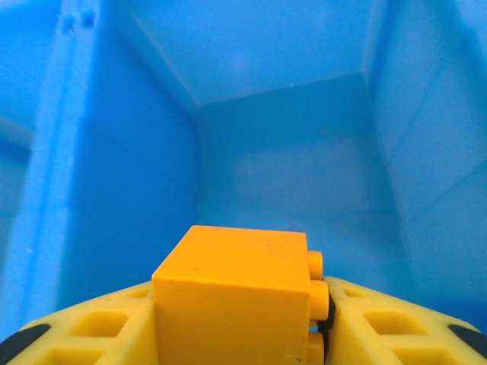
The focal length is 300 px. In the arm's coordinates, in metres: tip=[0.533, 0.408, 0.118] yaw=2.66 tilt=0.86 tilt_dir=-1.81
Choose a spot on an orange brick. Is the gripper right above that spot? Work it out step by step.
Orange brick: at (232, 292)
Where the gripper would land: (247, 291)
Offset right in the picture ~ 0.004 m
Offset up in the picture ~ 0.000 m
Picture right, in the arm's axes = (cos(yaw), sin(yaw)) = (cos(2.66), sin(2.66)) = (-0.886, 0.463)
Picture up, in the arm's axes = (-sin(yaw), cos(yaw)) = (-0.463, -0.886)
Move = offset right * picture right + offset up * picture up = 0.004 * (-0.886, 0.463) + 0.000 * (-0.463, -0.886) = (-0.004, 0.002) m
Target = tip + move = (0.533, 0.408) + (-0.004, 0.002) = (0.529, 0.410) m
Distance to move = sqrt((-0.004)**2 + 0.002**2) = 0.004 m
Lined up (within 0.02 m)? 0.004 < 0.02, so yes
